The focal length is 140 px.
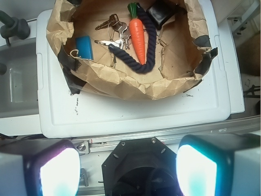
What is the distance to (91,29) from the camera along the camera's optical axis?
0.296 meters

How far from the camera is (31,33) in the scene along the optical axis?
300 mm

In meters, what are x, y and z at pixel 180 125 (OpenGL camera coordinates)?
(0.120, -0.054, -0.284)

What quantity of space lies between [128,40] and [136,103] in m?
0.138

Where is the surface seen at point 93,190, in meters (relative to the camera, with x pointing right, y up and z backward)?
(-0.066, -0.194, -0.277)

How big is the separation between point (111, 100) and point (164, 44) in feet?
0.543

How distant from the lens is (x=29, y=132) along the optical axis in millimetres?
289

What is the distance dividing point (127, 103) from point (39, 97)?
19.6 cm

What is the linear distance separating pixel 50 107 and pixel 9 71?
14.0cm

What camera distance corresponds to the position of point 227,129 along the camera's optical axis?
28.2 centimetres

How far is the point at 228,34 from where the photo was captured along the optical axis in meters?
0.290

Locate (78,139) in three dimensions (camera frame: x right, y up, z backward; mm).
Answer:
(-96, -84, -284)

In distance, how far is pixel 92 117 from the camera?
0.286m

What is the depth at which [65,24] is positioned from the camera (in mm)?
194

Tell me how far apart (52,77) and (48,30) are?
0.122 m

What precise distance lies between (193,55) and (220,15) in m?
0.128

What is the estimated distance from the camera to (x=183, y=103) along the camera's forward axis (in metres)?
0.285

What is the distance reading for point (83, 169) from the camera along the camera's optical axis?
272mm
